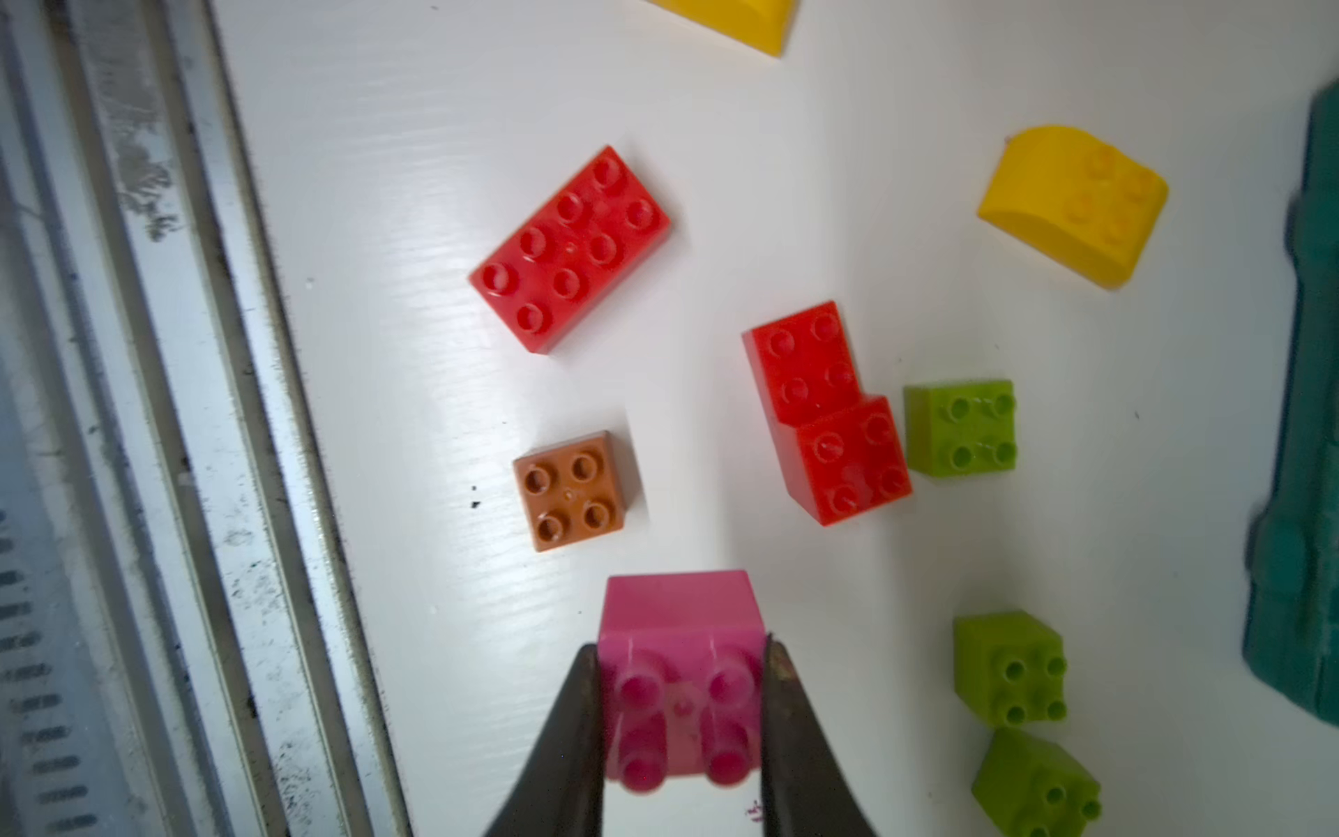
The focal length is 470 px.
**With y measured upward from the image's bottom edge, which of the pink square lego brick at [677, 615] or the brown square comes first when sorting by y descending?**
the brown square

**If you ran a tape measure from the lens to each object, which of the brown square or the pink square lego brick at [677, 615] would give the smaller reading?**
the pink square lego brick

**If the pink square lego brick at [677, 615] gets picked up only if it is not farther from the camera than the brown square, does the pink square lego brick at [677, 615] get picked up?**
yes

